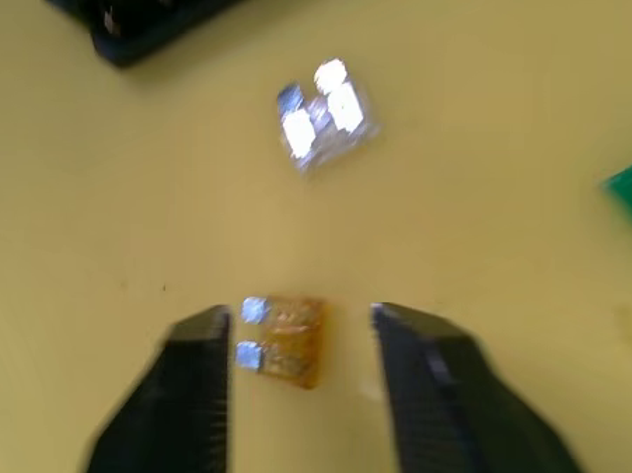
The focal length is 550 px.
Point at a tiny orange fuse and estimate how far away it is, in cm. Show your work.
Location: (290, 340)
Edges: (275, 376), (285, 297)
Span in the image = sqrt((285 - 275)^2 + (376 - 297)^2) = 80 px
Real span: about 1.6 cm
Distance from the camera = focal length * real span / span in the image = 550 * 1.6 / 80 = 11.0 cm
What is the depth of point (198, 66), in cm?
13.1
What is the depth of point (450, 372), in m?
0.07
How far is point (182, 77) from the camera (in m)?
0.13
